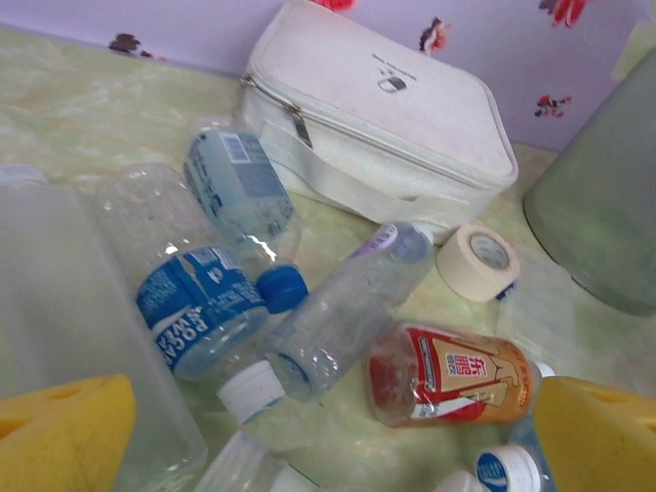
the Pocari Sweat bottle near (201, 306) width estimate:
5.6 cm
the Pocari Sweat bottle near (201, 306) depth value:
20.5 cm
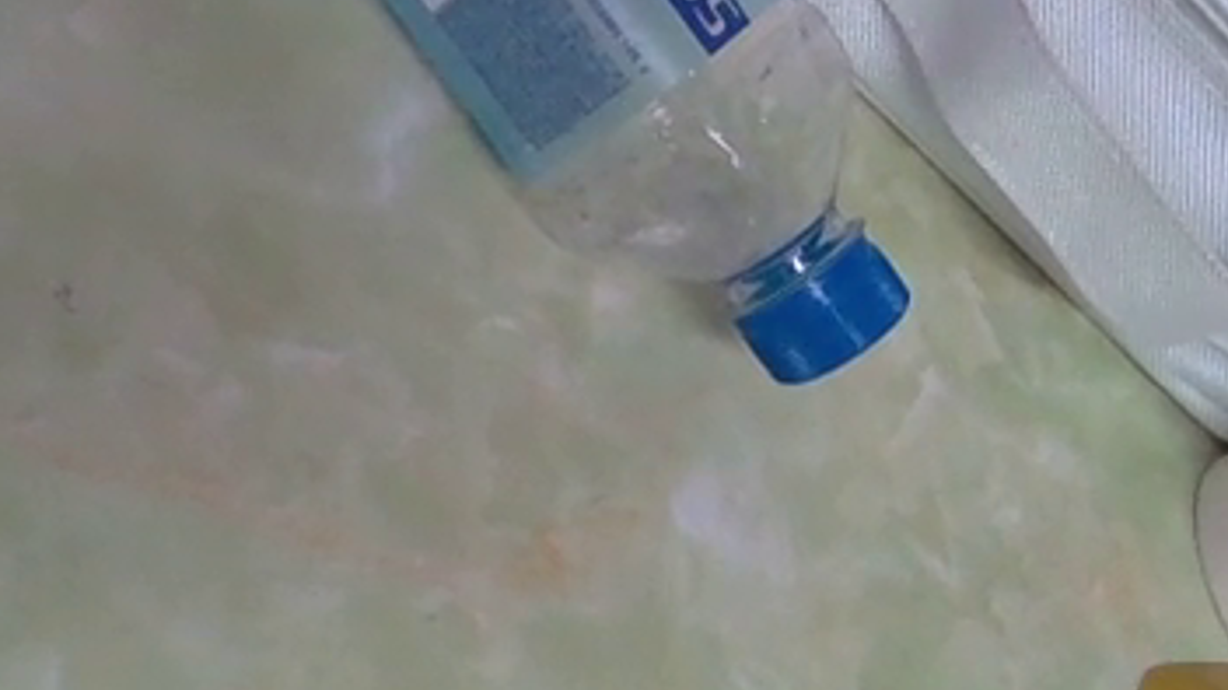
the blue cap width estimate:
2.0 cm
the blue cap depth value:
26.3 cm
